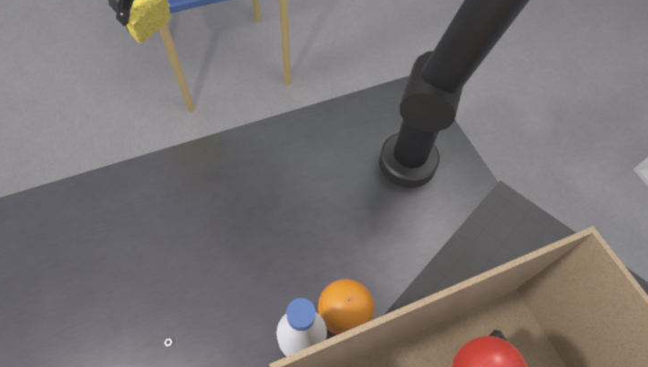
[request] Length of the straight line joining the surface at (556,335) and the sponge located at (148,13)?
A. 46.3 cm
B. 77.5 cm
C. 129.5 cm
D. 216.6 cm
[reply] B
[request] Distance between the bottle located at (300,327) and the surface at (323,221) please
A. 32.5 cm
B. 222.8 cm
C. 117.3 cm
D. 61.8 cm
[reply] A
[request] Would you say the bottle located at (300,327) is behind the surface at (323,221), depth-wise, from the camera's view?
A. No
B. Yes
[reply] A
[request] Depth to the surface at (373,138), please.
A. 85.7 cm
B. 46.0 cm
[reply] A
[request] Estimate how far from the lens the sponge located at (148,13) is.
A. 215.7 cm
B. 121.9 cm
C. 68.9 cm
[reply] C
